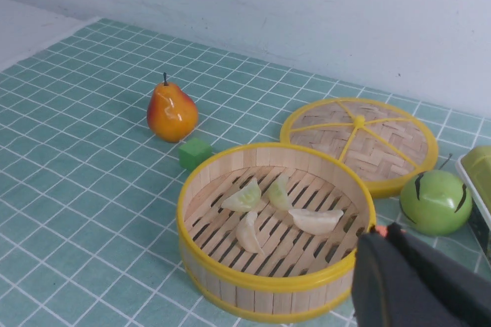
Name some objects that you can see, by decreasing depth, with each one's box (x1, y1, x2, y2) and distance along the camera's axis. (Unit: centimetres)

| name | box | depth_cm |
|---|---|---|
| orange pear | [147, 72, 198, 143] | 67.7 |
| green cube | [179, 138, 212, 171] | 64.8 |
| bamboo steamer lid | [280, 98, 438, 198] | 64.0 |
| dumpling | [266, 174, 293, 210] | 57.2 |
| dumpling | [221, 178, 261, 212] | 57.0 |
| dumpling | [236, 211, 264, 256] | 52.6 |
| dumpling | [289, 209, 344, 235] | 51.6 |
| round bamboo steamer basket | [177, 143, 376, 324] | 43.4 |

